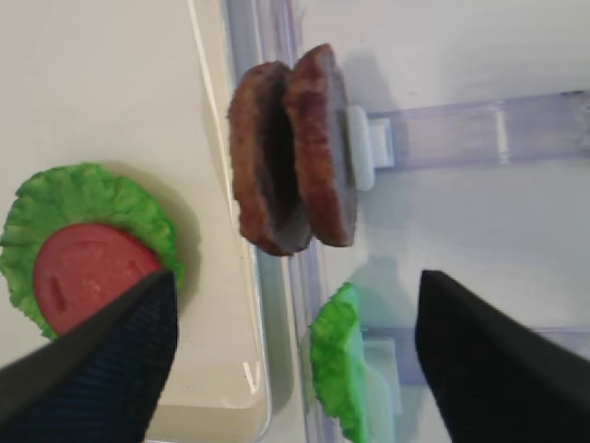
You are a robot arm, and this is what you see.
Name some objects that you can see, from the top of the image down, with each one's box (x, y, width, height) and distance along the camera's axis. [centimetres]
- white plastic tray: [0, 0, 270, 443], 27.9 cm
- brown meat patty: [283, 44, 74, 202], 16.3 cm
- brown meat patty: [229, 62, 82, 194], 18.3 cm
- green lettuce leaf: [0, 163, 184, 176], 27.9 cm
- red tomato slice: [33, 223, 127, 112], 26.8 cm
- green lettuce leaf: [310, 283, 61, 160], 19.3 cm

